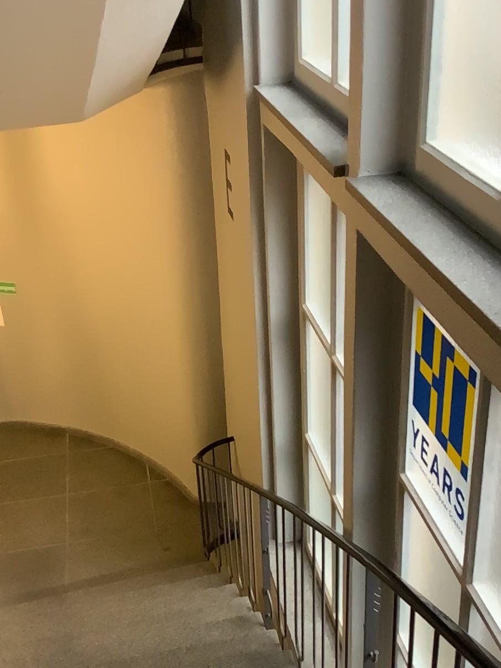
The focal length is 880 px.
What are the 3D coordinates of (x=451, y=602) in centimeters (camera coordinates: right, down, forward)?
(70, 93, 299)

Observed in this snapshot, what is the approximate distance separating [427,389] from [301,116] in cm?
144

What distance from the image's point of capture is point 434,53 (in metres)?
2.84

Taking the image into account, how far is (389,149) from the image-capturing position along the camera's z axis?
292cm

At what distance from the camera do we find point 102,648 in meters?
4.52

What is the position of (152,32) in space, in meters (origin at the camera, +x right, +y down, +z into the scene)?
(-0.44, -1.34, 4.05)

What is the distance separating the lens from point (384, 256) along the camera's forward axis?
2630mm

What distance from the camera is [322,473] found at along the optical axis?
4.94m

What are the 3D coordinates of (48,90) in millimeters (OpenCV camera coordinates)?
(-976, -1169, 4340)

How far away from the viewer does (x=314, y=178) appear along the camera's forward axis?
3468 millimetres

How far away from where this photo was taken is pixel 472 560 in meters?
2.84

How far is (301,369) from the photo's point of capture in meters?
4.96

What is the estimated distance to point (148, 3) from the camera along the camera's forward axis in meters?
3.71
